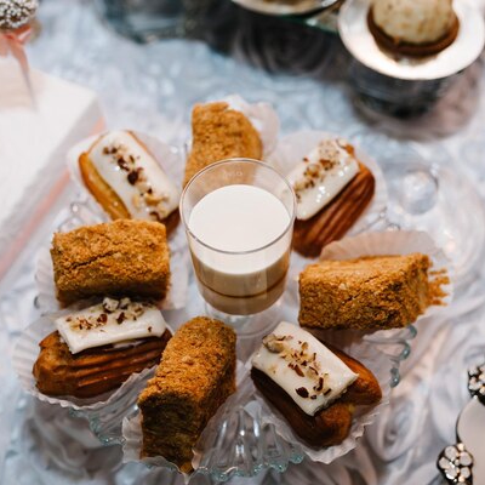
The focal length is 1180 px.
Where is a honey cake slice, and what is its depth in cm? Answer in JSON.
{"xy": [187, 389], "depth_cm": 53.1}
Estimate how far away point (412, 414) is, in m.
0.617
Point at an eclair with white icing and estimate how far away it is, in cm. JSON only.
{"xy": [100, 348], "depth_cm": 55.9}
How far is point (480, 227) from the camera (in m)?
0.679
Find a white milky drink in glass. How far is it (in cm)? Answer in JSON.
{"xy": [239, 234], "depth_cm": 56.6}
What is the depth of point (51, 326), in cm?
58.5
